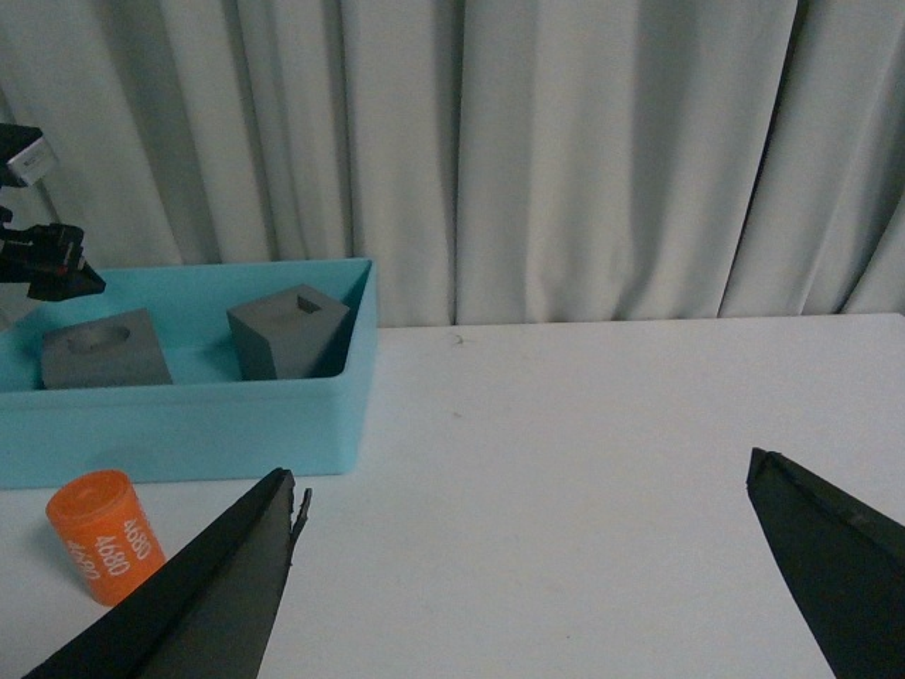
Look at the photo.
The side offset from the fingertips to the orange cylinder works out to 9.2 in to the left.
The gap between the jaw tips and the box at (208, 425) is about 15.8 in.
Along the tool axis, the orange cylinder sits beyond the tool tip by 6.9 in.
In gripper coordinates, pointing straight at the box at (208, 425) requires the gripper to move down.
